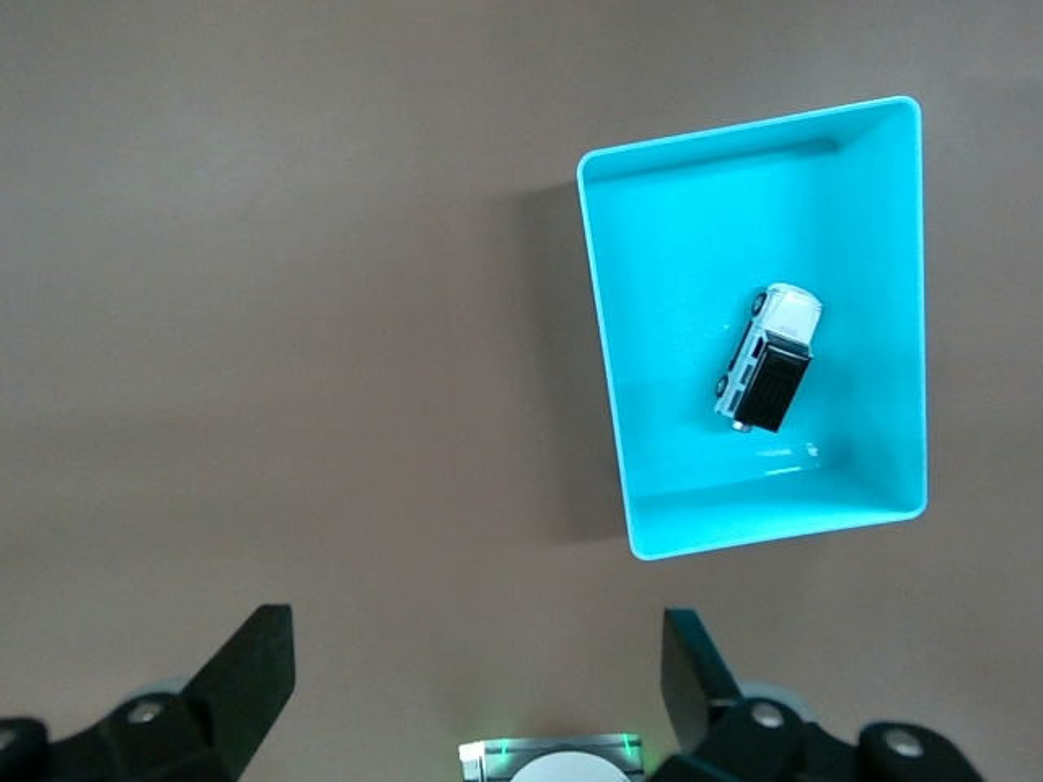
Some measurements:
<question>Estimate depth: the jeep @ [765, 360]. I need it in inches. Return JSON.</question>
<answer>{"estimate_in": 20.8}</answer>
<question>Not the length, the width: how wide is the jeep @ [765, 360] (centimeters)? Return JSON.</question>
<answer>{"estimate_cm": 6.1}</answer>
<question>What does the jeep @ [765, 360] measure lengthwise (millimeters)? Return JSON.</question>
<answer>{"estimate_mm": 130}</answer>
